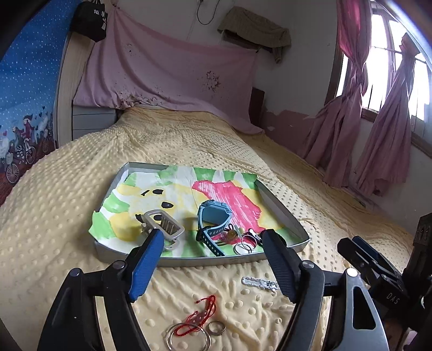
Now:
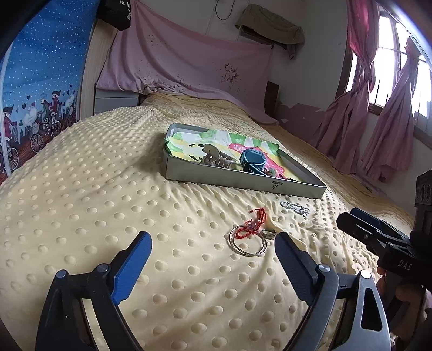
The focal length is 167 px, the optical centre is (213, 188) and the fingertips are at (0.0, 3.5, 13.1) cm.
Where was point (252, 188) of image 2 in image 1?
[205, 264]
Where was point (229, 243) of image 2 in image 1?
[166, 342]
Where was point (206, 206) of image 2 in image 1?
[142, 301]
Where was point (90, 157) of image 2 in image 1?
[34, 227]
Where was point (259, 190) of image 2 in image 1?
[215, 265]
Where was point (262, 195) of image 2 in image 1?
[216, 273]
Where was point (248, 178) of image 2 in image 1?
[195, 261]
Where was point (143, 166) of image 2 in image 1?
[79, 243]
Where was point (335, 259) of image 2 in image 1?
out of view
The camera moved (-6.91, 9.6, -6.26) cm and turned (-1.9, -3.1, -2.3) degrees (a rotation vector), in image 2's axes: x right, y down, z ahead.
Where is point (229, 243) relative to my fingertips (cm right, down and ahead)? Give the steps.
In image 1: (166, 342)
Lens distortion: too large to triangulate
Depth ≈ 18.2 cm
Right of the camera ≈ 1.8 cm
Down from the camera ≈ 6.2 cm
Offset = (right, down, depth) - fingertips = (1.8, 6.2, 18.2) - (0.0, 3.5, 13.1) = (1.8, 2.7, 5.1) cm
If I closed now, would that point be between the fingertips? no
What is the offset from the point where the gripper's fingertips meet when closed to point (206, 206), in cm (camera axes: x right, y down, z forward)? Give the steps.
In image 1: (142, 301)
Lens distortion: too large to triangulate
Depth ≈ 21.3 cm
Right of the camera = (x - centre x) · depth / focal length = (206 - 213) · 21.3 / 167 = -0.9 cm
Down from the camera = (y - centre y) · depth / focal length = (206 - 188) · 21.3 / 167 = 2.3 cm
Offset = (right, down, depth) - fingertips = (-0.9, 2.3, 21.3) - (0.0, 3.5, 13.1) = (-0.9, -1.2, 8.2) cm
If I closed now, would that point be between the fingertips? no
